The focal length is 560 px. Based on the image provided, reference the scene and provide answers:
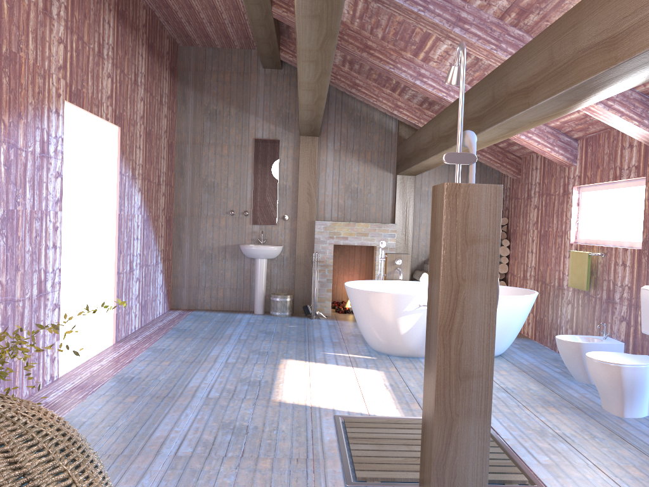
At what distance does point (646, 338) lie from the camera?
4418 mm

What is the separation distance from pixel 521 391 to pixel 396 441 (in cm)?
162

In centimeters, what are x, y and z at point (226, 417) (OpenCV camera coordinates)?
(-63, 112, 363)

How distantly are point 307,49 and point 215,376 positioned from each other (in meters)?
2.63

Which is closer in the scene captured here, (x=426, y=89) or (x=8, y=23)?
(x=8, y=23)

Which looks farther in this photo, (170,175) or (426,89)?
(170,175)

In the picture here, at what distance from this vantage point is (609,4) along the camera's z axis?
2407 mm

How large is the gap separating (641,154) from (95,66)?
183 inches

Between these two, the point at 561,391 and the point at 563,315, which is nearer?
the point at 561,391

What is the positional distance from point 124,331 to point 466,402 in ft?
14.4

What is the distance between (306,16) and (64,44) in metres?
2.15

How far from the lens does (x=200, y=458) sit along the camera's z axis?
3.00 metres

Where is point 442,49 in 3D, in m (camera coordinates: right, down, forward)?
(1.07, -1.76, 5.11)

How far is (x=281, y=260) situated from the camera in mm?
7891

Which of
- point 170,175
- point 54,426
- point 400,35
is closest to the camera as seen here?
point 54,426

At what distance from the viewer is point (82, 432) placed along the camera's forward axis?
329 centimetres

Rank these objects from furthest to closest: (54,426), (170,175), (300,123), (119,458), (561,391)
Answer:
1. (170,175)
2. (300,123)
3. (561,391)
4. (119,458)
5. (54,426)

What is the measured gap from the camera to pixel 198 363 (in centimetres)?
494

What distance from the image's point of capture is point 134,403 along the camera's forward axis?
151 inches

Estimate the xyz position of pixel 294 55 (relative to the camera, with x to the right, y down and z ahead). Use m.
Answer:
(-0.38, -2.38, 7.12)

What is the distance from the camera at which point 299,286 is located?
7824 mm

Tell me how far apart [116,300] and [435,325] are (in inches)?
159

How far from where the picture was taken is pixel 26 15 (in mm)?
3705
